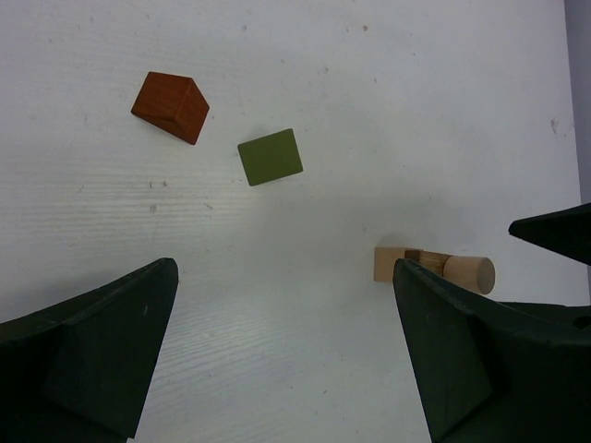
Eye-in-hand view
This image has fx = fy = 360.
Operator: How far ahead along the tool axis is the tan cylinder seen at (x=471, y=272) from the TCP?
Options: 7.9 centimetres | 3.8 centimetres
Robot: 7.9 centimetres
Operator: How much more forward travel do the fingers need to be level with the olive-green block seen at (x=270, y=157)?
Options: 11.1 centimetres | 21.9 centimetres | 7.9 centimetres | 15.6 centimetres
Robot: 11.1 centimetres
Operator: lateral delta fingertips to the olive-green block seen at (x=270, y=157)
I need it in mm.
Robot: Left by 12 millimetres.
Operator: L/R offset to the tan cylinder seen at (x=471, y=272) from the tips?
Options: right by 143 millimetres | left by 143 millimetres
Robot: right by 143 millimetres
